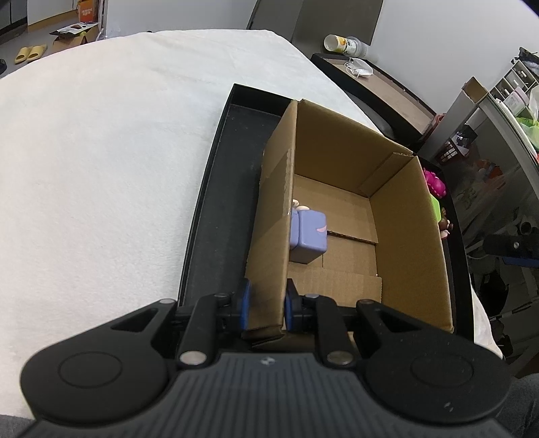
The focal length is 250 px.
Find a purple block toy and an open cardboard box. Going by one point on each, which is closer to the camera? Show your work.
Purple block toy: at (310, 236), depth ≈ 20.6 cm
Open cardboard box: at (404, 229), depth ≈ 23.3 cm
Depths: 20.6 < 23.3
Closer to the camera: purple block toy
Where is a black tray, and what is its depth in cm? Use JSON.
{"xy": [222, 202], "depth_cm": 24.6}
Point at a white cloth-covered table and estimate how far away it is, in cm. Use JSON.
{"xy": [101, 162], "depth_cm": 22.4}
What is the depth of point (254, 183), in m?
0.27
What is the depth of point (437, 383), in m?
0.04
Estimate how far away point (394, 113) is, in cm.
48.7
